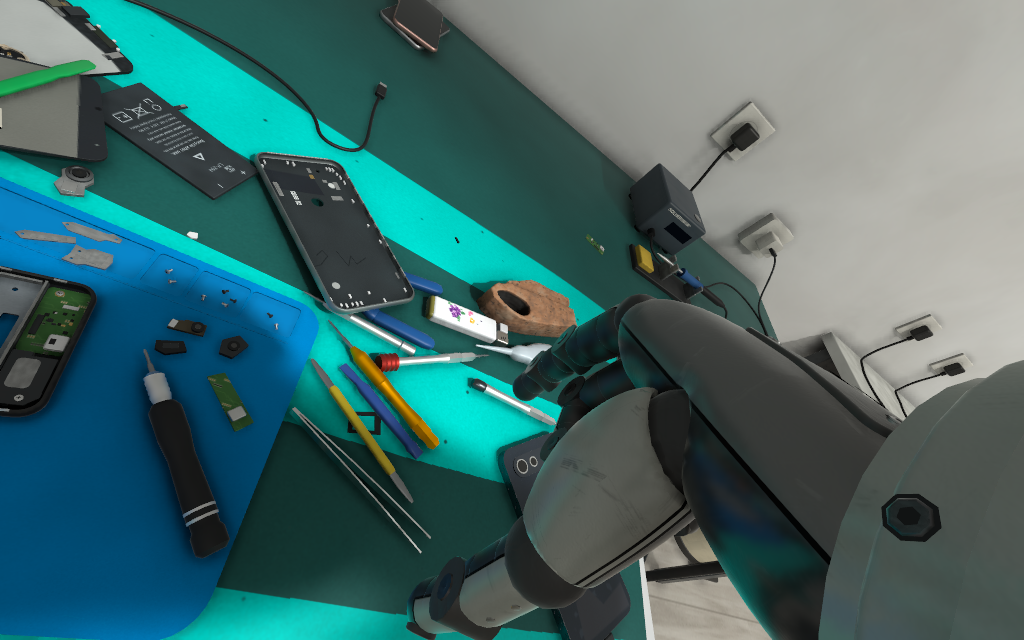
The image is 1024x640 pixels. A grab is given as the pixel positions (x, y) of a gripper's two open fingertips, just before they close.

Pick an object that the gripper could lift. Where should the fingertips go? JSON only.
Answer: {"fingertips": [[131, 465], [216, 436]]}

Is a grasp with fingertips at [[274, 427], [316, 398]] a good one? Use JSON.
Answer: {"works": false, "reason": "off_balance"}

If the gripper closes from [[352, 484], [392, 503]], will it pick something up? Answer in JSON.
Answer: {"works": false, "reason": "slips"}

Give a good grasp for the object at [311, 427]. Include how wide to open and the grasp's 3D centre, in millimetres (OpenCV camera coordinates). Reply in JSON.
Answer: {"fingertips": [[339, 496], [374, 460]], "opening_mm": 31, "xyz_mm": [-97, 100, 272]}

